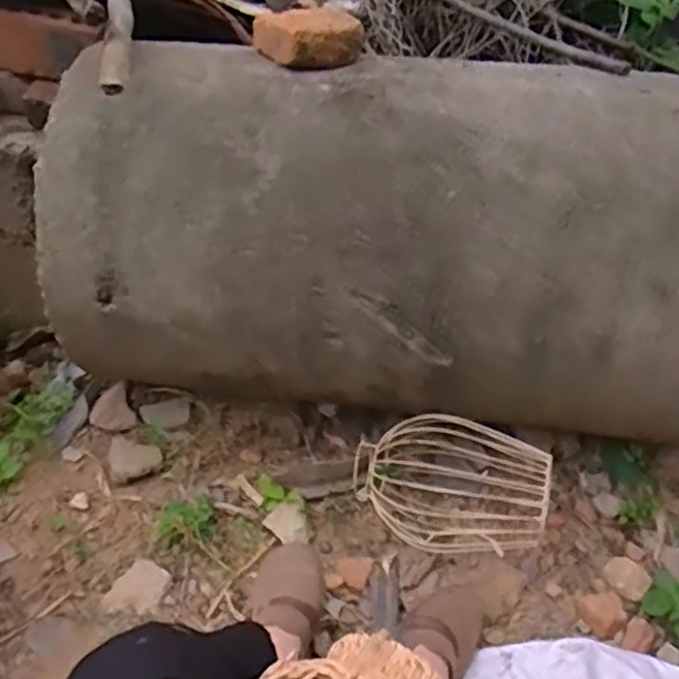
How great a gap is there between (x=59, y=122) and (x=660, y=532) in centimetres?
99.2

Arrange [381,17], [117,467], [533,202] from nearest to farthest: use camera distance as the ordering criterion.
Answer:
1. [533,202]
2. [117,467]
3. [381,17]

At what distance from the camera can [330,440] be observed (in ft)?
3.97

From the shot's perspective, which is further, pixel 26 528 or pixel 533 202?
pixel 26 528

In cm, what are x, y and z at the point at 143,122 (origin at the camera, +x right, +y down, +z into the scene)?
(-24.2, -26.7, 92.3)

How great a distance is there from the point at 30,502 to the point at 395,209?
674 mm

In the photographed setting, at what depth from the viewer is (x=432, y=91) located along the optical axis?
0.93 m

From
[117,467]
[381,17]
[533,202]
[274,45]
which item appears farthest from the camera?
[381,17]

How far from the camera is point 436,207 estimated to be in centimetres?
87.6

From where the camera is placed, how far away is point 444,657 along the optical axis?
824 millimetres

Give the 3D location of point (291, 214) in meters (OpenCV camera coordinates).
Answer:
(-0.057, -0.149, 0.894)

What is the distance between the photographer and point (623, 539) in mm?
1062

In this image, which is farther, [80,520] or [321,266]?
[80,520]

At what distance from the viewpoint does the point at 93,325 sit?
3.212 ft

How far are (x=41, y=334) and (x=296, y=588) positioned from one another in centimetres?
72.7

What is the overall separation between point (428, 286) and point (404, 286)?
0.092ft

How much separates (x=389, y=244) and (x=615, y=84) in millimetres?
357

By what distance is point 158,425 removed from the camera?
116.7 cm

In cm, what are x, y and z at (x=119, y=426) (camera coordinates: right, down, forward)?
(-34.8, 13.7, 117.2)

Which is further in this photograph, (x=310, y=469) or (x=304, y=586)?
(x=310, y=469)

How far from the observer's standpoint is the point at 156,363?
106.5 cm

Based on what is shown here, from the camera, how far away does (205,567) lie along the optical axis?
99.1cm

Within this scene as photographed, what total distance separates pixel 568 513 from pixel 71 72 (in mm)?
910
